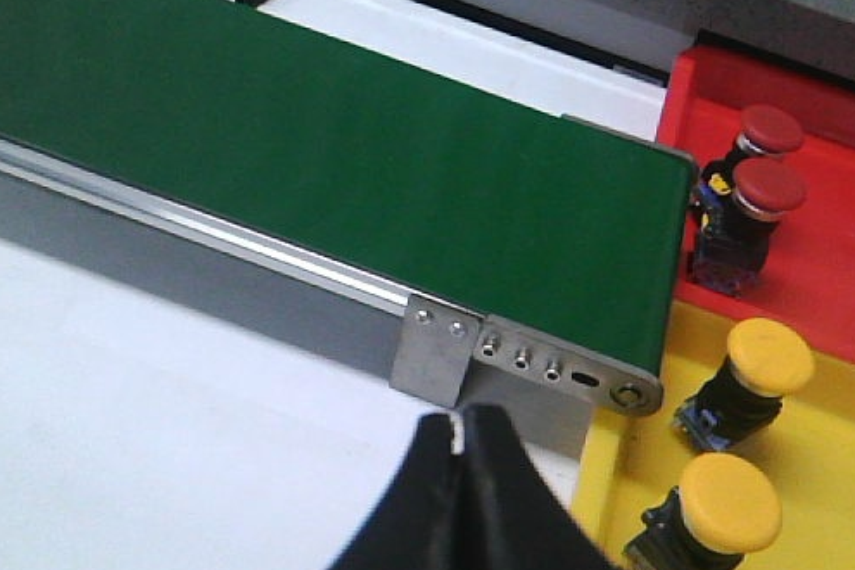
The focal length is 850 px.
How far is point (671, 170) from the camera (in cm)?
44.7
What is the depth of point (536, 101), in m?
0.584
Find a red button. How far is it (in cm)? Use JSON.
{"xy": [769, 126], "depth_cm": 47.7}
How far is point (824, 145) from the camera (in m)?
0.606
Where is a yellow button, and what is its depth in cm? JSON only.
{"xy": [731, 510], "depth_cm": 30.3}
